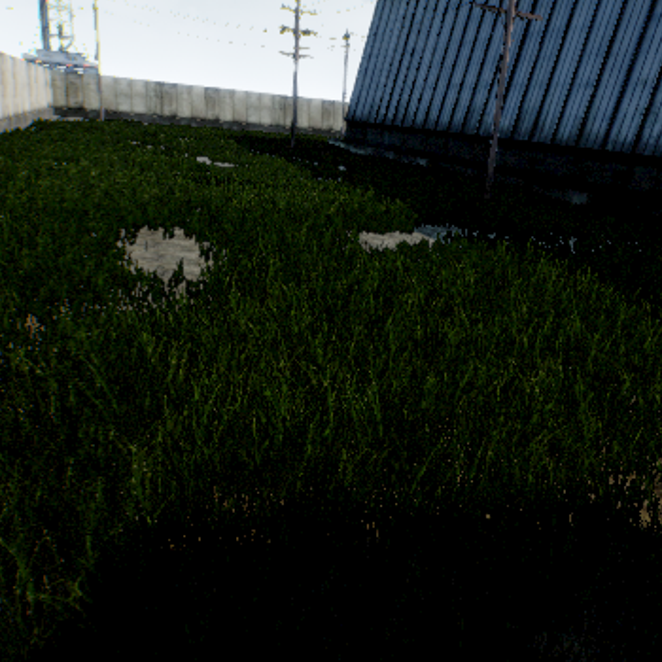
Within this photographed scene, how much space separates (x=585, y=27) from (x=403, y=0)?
776 inches

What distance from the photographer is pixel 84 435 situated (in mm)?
4253

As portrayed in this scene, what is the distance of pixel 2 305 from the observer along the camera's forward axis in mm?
6872

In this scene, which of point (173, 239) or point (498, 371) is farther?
point (173, 239)

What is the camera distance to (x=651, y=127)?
18.0 m

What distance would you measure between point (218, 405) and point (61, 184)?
1268 centimetres

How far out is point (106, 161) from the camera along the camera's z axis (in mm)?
20072

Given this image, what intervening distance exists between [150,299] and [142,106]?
53.4m

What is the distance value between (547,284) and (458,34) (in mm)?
26545

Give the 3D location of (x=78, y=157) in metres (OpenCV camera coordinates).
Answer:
(-8.35, -5.91, 21.93)

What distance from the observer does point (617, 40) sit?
19.9m

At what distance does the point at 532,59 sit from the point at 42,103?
36059 mm

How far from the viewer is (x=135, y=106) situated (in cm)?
5589

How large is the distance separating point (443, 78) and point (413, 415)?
30.8 metres

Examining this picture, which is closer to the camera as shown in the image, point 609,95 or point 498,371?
point 498,371

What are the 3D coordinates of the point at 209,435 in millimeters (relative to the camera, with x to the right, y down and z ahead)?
(-783, 700, 4274)

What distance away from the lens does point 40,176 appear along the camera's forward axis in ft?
55.1

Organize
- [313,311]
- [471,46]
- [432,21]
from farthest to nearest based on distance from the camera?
[432,21] → [471,46] → [313,311]

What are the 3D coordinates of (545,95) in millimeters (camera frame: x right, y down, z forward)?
(8747, -9562, 23205)

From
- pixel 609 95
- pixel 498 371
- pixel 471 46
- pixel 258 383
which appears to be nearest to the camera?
pixel 258 383

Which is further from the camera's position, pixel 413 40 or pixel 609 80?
pixel 413 40

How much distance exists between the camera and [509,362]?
558 cm

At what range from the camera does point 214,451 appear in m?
4.21
